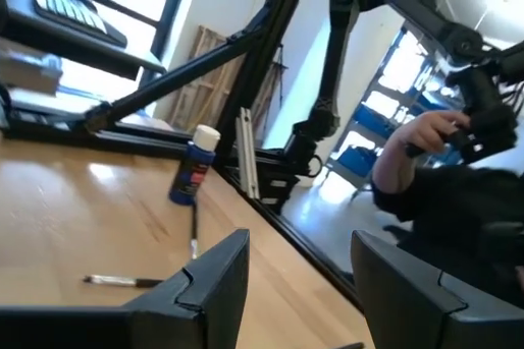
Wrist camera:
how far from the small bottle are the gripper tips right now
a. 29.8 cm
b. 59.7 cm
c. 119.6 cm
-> a
